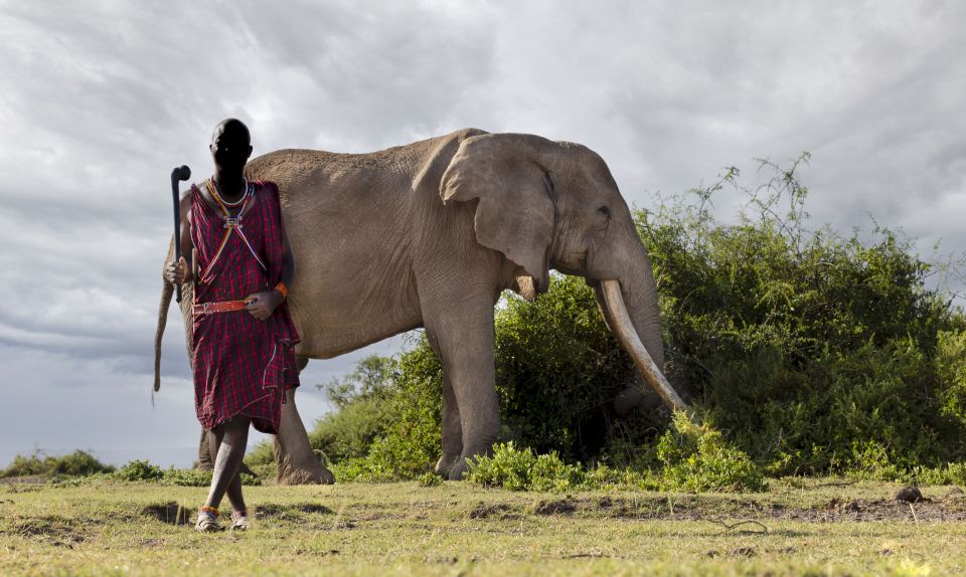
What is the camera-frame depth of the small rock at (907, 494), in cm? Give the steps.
Edges: (893, 496), (923, 496)
Actual size parallel to the image plane ≈ 23.2 cm
Apparent size = 923 − 893 = 30 px
Focal length ≈ 910 px
Distance from the camera = focal length × actual size / apparent size = 910 × 23.2 / 30 = 703.7 cm
